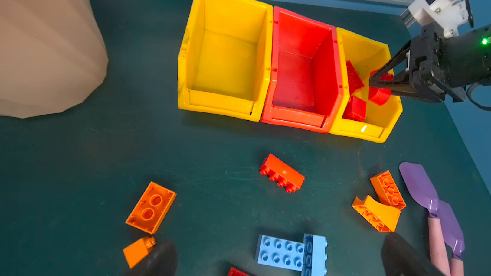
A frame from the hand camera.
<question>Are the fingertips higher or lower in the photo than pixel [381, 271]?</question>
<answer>higher</answer>
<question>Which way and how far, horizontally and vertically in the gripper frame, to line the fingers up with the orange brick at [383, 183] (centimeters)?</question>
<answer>right: 19.8; down: 15.4</answer>
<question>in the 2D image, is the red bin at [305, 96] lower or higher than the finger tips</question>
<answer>higher</answer>
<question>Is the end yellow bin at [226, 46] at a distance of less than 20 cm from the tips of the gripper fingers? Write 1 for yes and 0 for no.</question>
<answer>0</answer>
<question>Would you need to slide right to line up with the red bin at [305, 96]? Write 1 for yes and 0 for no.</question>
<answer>1</answer>
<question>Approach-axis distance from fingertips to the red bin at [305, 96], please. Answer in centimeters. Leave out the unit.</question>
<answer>31.2</answer>
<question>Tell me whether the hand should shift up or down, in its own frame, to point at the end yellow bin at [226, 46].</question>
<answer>up</answer>
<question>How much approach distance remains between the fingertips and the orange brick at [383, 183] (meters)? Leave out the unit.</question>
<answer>0.220</answer>
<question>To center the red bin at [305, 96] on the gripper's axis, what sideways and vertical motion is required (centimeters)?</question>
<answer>right: 6.3; down: 3.4</answer>
